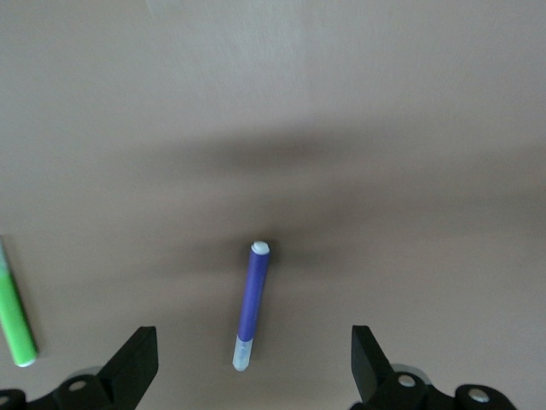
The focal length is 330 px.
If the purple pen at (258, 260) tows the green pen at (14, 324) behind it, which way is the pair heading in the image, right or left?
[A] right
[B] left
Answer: A
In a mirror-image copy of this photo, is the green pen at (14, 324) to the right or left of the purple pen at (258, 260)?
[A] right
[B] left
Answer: A
